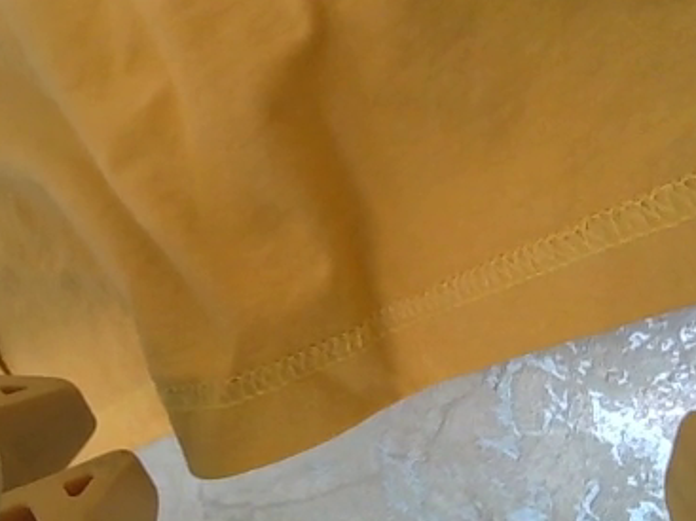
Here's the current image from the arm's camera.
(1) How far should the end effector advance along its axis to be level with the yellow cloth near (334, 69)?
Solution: 98 millimeters.
